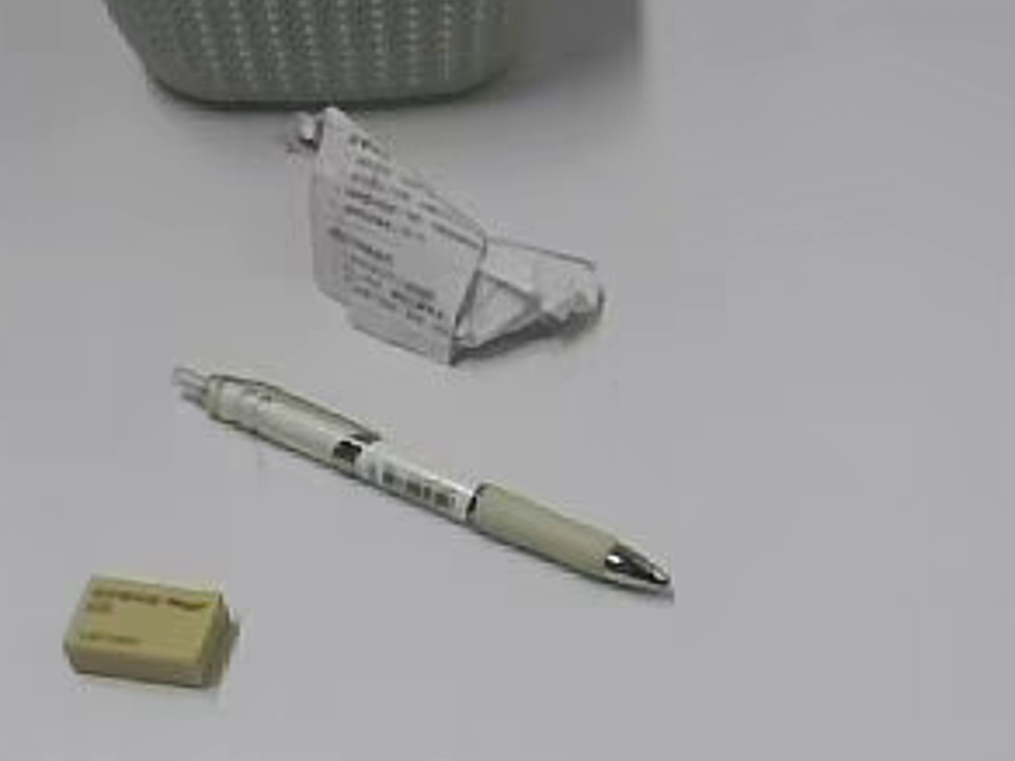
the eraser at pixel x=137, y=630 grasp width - 2 centimeters
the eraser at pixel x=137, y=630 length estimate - 4 centimeters
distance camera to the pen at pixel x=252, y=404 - 45 centimeters
